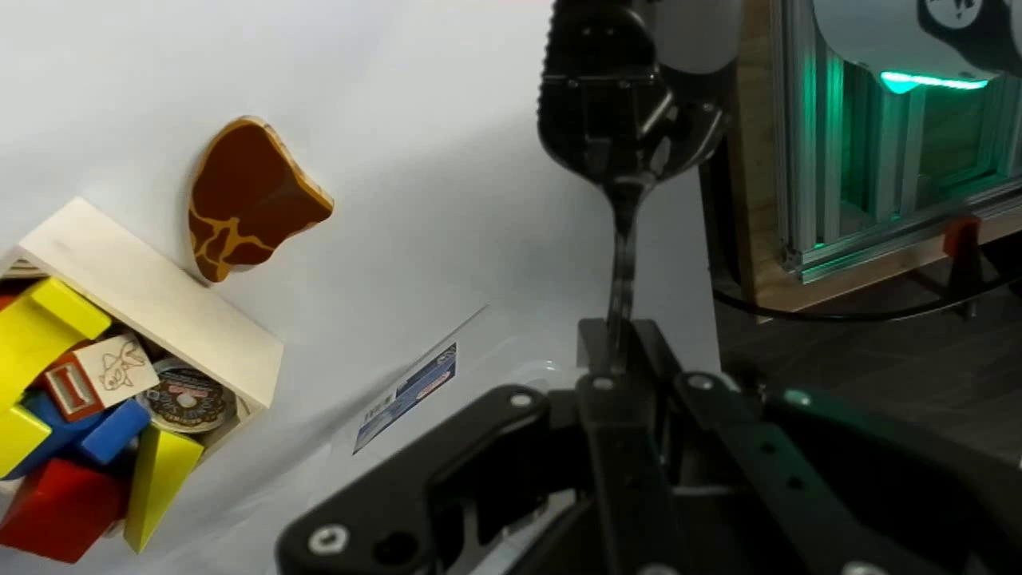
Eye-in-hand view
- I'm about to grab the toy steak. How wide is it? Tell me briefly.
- The toy steak is roughly 6.8 cm across.
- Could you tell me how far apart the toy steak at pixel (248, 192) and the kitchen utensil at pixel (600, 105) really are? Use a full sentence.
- A straight line from the toy steak to the kitchen utensil would be 22.4 cm long.
